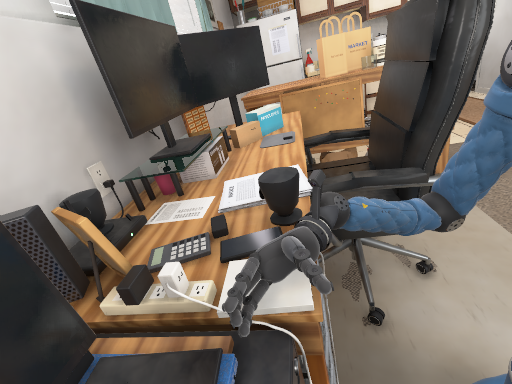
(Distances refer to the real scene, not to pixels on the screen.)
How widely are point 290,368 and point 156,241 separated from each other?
48.7 cm

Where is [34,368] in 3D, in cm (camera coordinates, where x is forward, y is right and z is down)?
(28.4, -24.5, 19.5)

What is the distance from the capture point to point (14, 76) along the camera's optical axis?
0.67 m

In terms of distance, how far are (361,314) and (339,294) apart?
0.14 metres

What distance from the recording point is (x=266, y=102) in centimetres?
202.1

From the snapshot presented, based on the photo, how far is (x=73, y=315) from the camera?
33.7 cm

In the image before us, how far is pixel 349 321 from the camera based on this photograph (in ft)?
3.81

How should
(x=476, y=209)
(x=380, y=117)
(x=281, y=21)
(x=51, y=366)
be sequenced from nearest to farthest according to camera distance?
1. (x=51, y=366)
2. (x=380, y=117)
3. (x=476, y=209)
4. (x=281, y=21)

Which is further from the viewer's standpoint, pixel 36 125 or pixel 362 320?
pixel 362 320

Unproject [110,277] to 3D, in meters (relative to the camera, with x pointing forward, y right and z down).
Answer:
(0.605, -0.342, 0.201)

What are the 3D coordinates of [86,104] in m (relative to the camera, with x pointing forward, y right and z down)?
(0.883, -0.582, -0.300)

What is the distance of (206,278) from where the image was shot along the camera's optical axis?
1.735 ft

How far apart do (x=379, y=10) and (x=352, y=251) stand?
10.032 feet

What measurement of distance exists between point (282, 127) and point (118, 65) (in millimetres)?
1012

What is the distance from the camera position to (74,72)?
85.3 cm

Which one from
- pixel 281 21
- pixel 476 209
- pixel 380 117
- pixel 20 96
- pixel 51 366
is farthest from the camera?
pixel 281 21

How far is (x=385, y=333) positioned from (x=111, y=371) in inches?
42.66

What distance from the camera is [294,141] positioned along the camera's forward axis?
125.8cm

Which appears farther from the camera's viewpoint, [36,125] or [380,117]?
[380,117]

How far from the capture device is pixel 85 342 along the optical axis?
0.34 m

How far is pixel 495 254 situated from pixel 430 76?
3.552 feet

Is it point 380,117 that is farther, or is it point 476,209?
point 476,209

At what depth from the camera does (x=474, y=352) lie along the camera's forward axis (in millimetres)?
947
